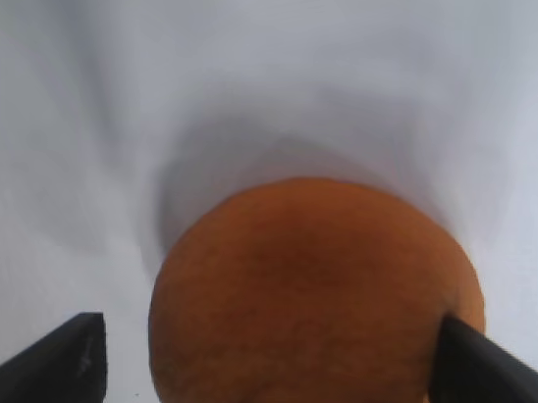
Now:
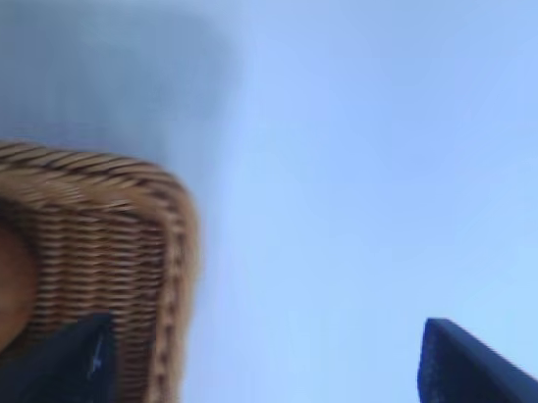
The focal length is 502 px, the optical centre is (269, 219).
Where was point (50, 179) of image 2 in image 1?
out of view
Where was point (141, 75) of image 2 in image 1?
out of view
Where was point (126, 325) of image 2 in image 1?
out of view
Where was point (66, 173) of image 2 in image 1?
out of view
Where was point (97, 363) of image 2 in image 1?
on the gripper
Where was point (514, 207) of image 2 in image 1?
out of view
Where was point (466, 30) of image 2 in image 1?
out of view
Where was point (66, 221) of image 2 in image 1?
out of view
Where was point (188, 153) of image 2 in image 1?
out of view
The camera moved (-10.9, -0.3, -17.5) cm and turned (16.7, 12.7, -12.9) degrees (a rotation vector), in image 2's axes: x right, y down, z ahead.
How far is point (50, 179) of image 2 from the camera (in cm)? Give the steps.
Same point in image 1: out of view, so can't triangulate
Estimated depth ≈ 23.2 cm
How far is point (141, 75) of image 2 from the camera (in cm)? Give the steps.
Same point in image 1: out of view, so can't triangulate
Estimated depth ≈ 31.5 cm
